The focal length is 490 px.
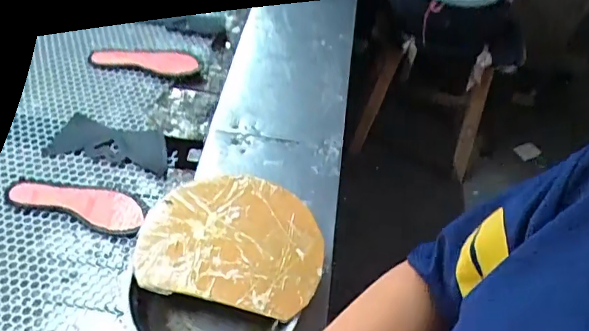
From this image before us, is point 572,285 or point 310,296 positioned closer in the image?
point 572,285

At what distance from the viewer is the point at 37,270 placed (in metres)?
0.717

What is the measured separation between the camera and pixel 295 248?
2.136 ft

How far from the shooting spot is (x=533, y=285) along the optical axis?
247mm

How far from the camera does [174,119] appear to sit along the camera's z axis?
3.044ft

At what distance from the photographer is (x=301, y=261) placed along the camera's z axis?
637 millimetres

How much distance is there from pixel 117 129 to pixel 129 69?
0.192 m

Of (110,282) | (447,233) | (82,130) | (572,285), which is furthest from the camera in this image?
(82,130)

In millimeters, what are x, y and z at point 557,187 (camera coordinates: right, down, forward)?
(148, 13, 276)

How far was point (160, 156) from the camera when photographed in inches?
33.55

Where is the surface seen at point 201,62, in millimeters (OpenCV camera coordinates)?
(-197, -218, 1035)

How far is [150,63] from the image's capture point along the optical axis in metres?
1.019

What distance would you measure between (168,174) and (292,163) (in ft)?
0.697

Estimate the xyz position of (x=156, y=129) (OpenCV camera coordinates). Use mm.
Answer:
(-251, -65, 889)

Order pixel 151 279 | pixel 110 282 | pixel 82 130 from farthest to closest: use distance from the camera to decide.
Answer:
1. pixel 82 130
2. pixel 110 282
3. pixel 151 279

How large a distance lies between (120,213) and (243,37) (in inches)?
21.03

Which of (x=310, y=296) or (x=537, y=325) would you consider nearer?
(x=537, y=325)

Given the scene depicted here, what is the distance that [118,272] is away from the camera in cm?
71.8

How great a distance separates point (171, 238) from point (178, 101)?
39.1cm

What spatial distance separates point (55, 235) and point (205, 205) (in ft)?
0.841

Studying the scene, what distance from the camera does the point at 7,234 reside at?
744 millimetres

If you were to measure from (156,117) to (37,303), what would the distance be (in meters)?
0.385

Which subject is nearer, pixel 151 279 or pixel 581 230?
pixel 581 230
